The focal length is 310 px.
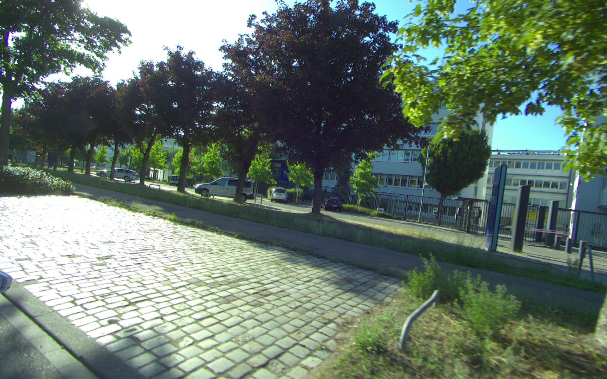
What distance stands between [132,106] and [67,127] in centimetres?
1328

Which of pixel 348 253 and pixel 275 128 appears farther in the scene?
pixel 275 128

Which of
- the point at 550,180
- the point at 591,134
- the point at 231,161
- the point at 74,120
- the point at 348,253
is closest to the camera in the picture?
the point at 591,134

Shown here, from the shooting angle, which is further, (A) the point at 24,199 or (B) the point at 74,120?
(B) the point at 74,120

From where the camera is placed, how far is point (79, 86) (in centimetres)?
3927

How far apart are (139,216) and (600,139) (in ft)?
36.4

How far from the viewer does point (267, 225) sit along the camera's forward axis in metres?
11.2

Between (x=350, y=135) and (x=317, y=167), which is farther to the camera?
(x=317, y=167)

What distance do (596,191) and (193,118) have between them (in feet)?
141

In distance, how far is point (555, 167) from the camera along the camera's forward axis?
65.9 meters

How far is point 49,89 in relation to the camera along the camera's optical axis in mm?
42620

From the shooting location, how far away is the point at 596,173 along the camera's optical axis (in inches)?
187

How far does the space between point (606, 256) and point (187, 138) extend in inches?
1102

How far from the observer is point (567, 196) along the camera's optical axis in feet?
196

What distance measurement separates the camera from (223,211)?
12.6 meters

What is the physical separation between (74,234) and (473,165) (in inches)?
1432

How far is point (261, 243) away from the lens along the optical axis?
7806 millimetres

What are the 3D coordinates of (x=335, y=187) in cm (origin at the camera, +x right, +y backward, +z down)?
(485, -4860, -162)

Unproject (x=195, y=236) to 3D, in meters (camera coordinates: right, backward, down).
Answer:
(-2.78, -7.88, 0.94)

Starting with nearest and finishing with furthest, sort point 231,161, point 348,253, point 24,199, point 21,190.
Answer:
1. point 348,253
2. point 24,199
3. point 21,190
4. point 231,161

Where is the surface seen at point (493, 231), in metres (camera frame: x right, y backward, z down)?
(7.00, -11.58, 1.20)

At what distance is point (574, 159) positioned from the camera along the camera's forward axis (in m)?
4.85

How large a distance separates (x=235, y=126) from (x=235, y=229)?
11.4 metres
